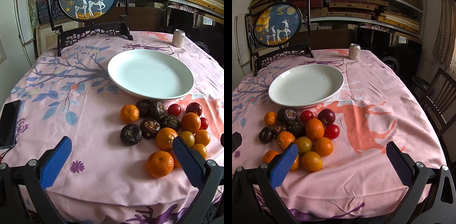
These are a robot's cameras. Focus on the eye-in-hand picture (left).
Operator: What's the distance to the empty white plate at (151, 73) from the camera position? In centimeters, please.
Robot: Estimated at 34.8 cm.
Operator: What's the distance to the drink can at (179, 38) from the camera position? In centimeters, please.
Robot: Estimated at 46.9 cm.
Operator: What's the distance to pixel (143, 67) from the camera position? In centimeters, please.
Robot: Estimated at 37.1 cm.
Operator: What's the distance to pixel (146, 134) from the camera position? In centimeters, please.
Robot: Estimated at 22.1 cm.
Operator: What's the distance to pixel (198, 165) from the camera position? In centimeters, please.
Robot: Estimated at 6.2 cm.
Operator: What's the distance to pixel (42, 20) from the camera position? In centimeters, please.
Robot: Estimated at 106.3 cm.
